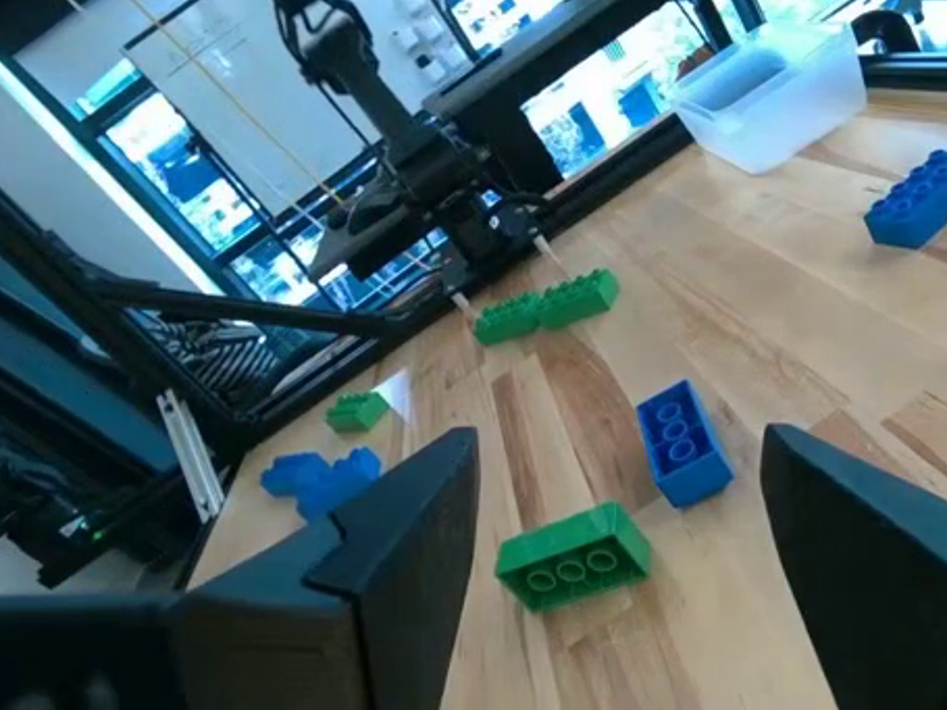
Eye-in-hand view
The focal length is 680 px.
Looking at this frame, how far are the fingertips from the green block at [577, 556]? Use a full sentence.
The green block at [577, 556] lies roughly 205 millimetres from the fingertips.
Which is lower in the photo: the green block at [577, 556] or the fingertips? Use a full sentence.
The green block at [577, 556] is lower in the photo.
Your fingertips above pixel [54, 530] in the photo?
Yes.
